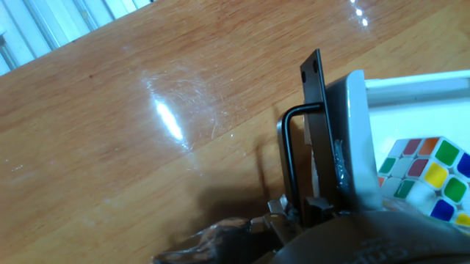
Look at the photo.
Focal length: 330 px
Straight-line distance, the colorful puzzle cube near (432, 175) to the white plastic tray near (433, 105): 3.6 inches.
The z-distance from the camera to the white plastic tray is 11.5 inches.
